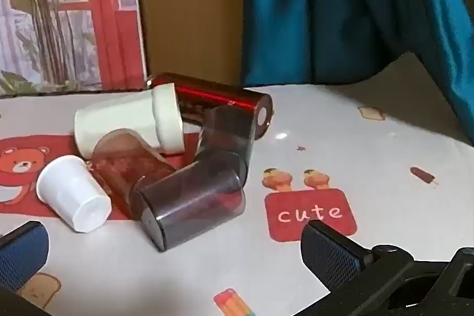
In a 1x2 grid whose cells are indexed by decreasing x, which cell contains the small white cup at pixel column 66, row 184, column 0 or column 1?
column 1
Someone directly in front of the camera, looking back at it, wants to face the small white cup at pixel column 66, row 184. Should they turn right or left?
right
